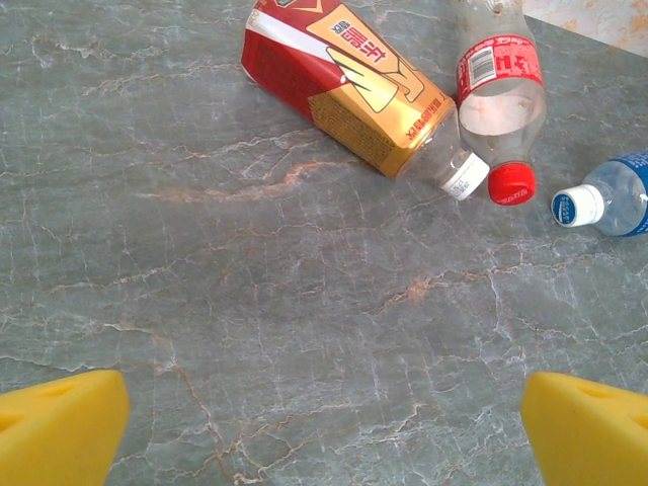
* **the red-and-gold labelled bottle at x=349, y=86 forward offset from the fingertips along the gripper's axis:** 19.1 centimeters
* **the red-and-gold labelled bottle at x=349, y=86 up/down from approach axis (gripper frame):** up by 5.3 centimeters
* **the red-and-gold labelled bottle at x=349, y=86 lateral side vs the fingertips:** right
